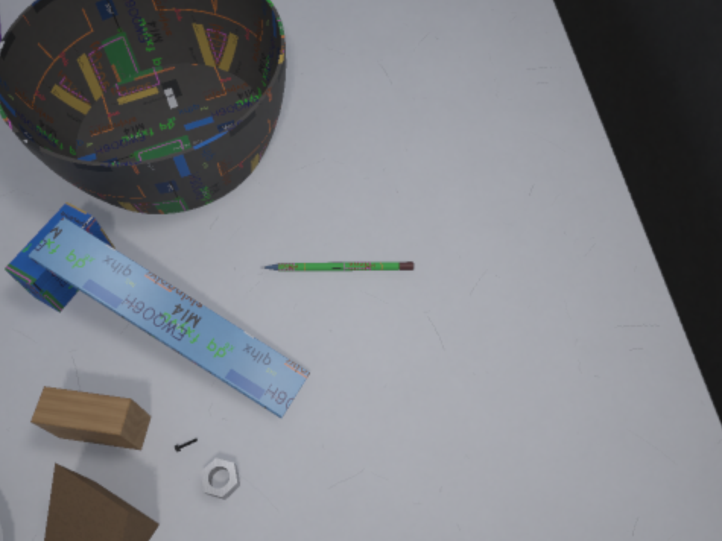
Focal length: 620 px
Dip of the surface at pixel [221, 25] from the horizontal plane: 74 deg
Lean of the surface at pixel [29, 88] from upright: 12 deg
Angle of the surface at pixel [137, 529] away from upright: 0 deg
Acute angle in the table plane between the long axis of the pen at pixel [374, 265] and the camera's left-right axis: 1 deg
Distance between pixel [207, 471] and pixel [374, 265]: 22.2 centimetres
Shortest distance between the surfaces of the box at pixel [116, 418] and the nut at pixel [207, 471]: 5.5 centimetres
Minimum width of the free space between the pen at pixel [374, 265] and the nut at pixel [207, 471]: 17.1 centimetres
